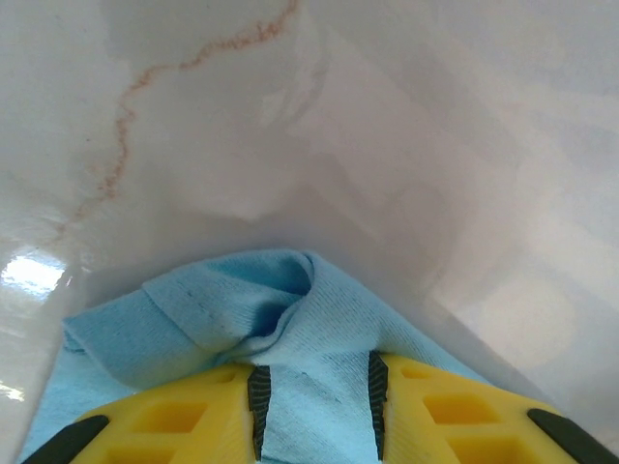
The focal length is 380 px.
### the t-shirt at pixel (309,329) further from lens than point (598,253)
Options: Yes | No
No

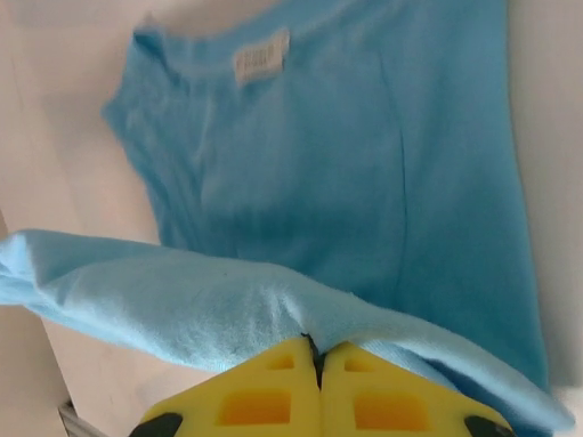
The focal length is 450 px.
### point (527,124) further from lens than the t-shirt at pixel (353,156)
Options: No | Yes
No

